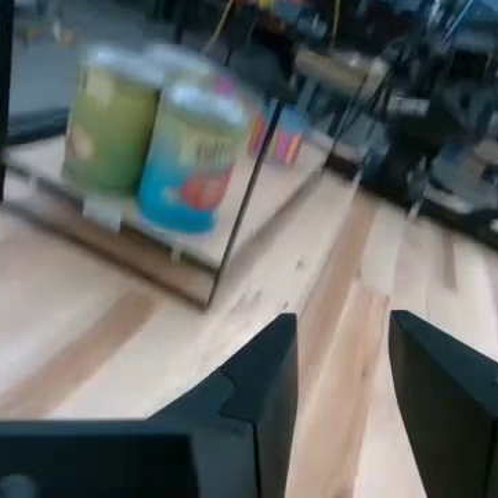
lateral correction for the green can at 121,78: Left
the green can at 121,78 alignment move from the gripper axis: 13.7 cm left, 6.5 cm up
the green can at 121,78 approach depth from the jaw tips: 23.8 cm
